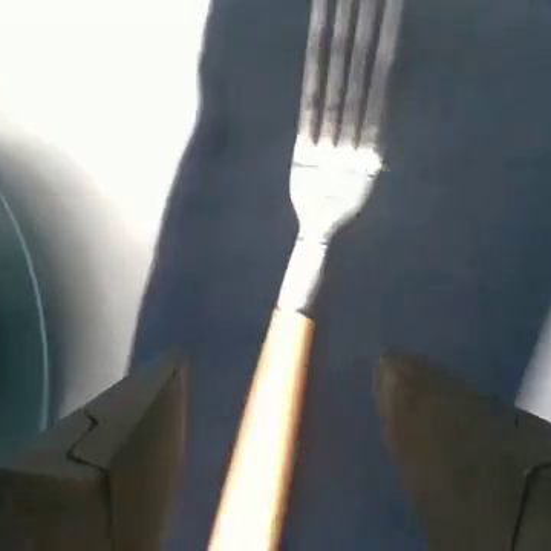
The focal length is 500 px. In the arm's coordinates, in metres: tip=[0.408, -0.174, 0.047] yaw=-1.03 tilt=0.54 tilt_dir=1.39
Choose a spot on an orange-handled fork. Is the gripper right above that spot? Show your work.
Orange-handled fork: pixel (297, 291)
Going straight down, the gripper lands at: (332, 338)
Gap right in the image ≈ -0.009 m
Gap up in the image ≈ 0.014 m
Image right, in the arm's axes = (cos(yaw), sin(yaw)) = (cos(-1.03), sin(-1.03)) = (0.515, -0.857)
Image up, in the arm's axes = (-sin(yaw), cos(yaw)) = (0.857, 0.515)
Move = gap right × image right + gap up × image up = -0.009 × (0.515, -0.857) + 0.014 × (0.857, 0.515) = (0.007, 0.015) m
New position = tip + move = (0.408, -0.174) + (0.007, 0.015) = (0.415, -0.159) m
Length of the move = √(0.007² + 0.015²) = 0.017 m
Lined up (within 0.02 m)? 0.017 < 0.02, so yes
